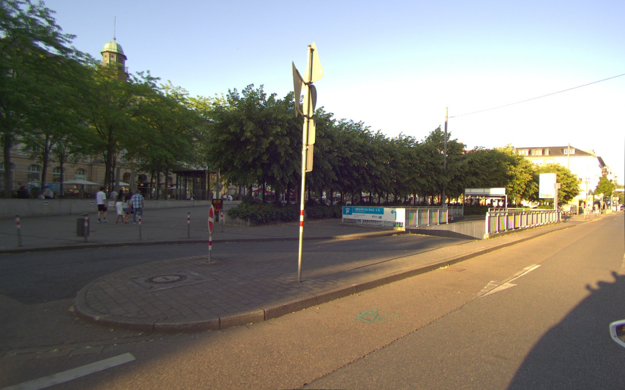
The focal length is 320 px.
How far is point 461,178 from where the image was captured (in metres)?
33.5

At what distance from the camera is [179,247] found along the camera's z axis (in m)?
10.0

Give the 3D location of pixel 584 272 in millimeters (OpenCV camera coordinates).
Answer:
(6121, 1641, 7266)

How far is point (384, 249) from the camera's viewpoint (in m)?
9.59

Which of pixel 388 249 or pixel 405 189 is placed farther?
pixel 405 189

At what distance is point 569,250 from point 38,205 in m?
27.0

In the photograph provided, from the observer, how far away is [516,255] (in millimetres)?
9460

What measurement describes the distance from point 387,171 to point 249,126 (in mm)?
16031

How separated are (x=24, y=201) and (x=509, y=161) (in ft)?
150

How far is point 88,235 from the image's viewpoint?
1174 centimetres

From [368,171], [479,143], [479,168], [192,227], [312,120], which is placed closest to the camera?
[312,120]

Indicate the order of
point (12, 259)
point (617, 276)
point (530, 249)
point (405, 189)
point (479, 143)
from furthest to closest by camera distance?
point (479, 143) > point (405, 189) > point (530, 249) > point (12, 259) > point (617, 276)

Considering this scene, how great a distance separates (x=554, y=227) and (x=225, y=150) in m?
20.4

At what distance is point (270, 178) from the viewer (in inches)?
695

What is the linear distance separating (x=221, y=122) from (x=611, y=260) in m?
15.4

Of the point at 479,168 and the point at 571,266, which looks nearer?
the point at 571,266

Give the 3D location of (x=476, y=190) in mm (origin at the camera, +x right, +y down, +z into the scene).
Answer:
(16036, -612, 31869)

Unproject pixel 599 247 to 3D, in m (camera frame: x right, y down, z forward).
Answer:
(10.16, 1.71, 11.44)

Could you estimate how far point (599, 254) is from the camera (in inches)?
390

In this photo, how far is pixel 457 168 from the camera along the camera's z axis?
3248 centimetres

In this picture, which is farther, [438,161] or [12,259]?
[438,161]

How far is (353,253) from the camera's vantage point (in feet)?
28.7

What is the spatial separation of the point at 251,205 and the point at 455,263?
10.6 m
